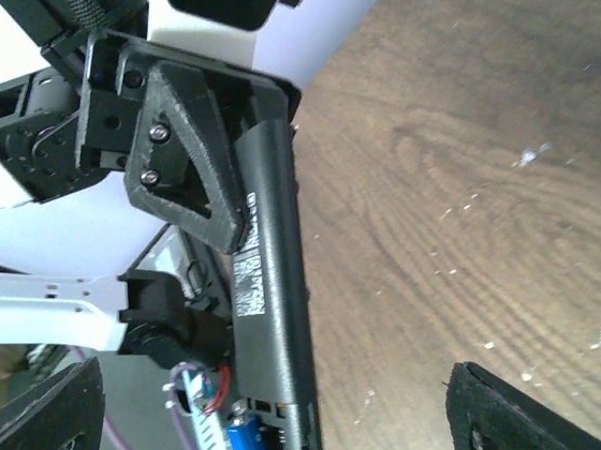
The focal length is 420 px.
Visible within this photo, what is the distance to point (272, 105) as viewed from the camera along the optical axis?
0.587 feet

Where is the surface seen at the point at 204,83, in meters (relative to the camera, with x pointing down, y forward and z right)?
(-0.056, 0.164, -0.038)

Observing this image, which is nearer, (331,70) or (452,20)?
(452,20)

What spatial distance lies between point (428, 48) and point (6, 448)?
0.531 m

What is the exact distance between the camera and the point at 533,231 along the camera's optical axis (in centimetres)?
33.7

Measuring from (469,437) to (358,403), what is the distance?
313mm

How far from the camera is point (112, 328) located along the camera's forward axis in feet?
1.265

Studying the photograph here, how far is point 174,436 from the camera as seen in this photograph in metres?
0.504

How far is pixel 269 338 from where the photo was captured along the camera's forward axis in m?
0.127

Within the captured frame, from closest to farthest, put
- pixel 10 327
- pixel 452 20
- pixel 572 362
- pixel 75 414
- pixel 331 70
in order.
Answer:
pixel 75 414 < pixel 572 362 < pixel 10 327 < pixel 452 20 < pixel 331 70

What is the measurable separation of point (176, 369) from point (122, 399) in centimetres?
13.9

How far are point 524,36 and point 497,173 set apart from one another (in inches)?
5.84

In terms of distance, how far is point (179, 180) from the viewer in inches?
7.19

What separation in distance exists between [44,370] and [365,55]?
0.860 m

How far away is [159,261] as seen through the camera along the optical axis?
27.62 inches

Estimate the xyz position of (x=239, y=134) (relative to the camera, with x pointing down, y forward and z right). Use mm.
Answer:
(-37, 172, -25)

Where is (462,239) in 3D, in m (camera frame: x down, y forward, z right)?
(0.013, 0.374, 0.142)

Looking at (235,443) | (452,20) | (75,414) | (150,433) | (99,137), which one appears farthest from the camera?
(150,433)

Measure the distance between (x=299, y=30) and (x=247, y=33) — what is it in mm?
485

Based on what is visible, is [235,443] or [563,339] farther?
[563,339]

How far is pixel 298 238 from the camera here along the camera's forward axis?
13.3 centimetres

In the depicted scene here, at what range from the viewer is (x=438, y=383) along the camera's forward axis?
1.104 feet

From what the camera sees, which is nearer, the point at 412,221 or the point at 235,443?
the point at 235,443
